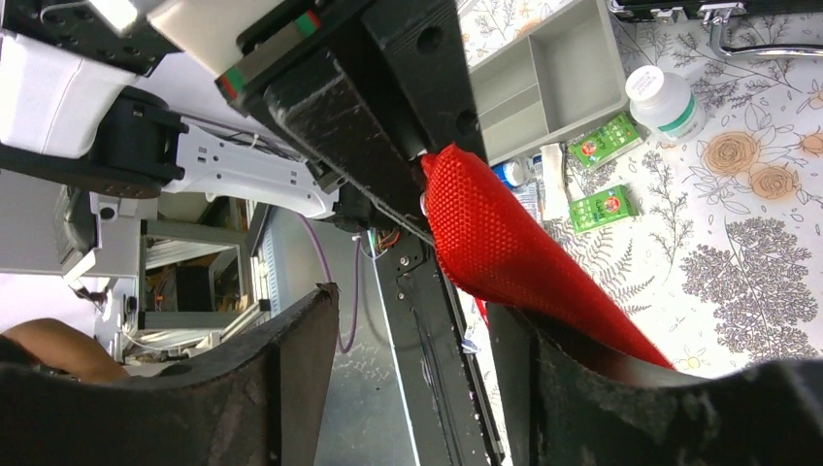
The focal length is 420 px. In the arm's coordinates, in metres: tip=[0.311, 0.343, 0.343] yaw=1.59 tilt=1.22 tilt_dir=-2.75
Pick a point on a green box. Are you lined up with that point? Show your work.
Green box: at (612, 140)
Where the gripper would land, going straight down: (679, 306)
Offset right in the image ≈ -0.036 m
Offset up in the image ≈ 0.167 m
Image right, in the arm's axes = (cos(yaw), sin(yaw)) = (cos(1.59), sin(1.59)) = (-0.019, 1.000)
Image up, in the arm's axes = (-sin(yaw), cos(yaw)) = (-1.000, -0.019)
Move = offset right × image right + offset up × image up = -0.036 × (-0.019, 1.000) + 0.167 × (-1.000, -0.019) = (-0.166, -0.039) m
Goal = tip + move = (0.311, 0.343) + (-0.166, -0.039) = (0.145, 0.304) m
Distance to move = √((-0.166)² + (-0.039)²) = 0.171 m
Lined up (within 0.02 m)? 0.171 ≥ 0.02, so no
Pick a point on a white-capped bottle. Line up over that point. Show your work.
White-capped bottle: at (667, 109)
Where the gripper would land, going straight down: (679, 306)
Offset right in the image ≈ 0.028 m (measured in the arm's xy plane; from this camera angle, the point appears left of the landing spot)
Offset up in the image ≈ 0.156 m
Image right, in the arm's axes = (cos(yaw), sin(yaw)) = (cos(1.59), sin(1.59)) = (-0.019, 1.000)
Image up, in the arm's axes = (-sin(yaw), cos(yaw)) = (-1.000, -0.019)
Move = offset right × image right + offset up × image up = 0.028 × (-0.019, 1.000) + 0.156 × (-1.000, -0.019) = (-0.157, 0.025) m
Goal = tip + move = (0.311, 0.343) + (-0.157, 0.025) = (0.154, 0.368) m
Distance to move = √((-0.157)² + 0.025²) = 0.159 m
Already lined up (within 0.02 m)? 0.159 ≥ 0.02, so no
